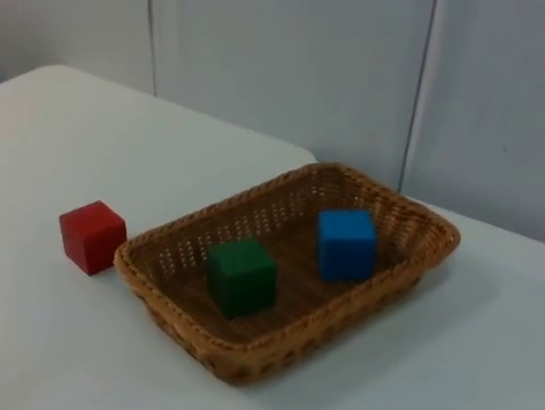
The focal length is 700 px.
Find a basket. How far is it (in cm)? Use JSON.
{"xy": [273, 351], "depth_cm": 54.2}
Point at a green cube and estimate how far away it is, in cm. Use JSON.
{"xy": [240, 275], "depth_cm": 61.5}
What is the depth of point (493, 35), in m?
0.71
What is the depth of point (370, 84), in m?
0.82
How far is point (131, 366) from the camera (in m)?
0.61
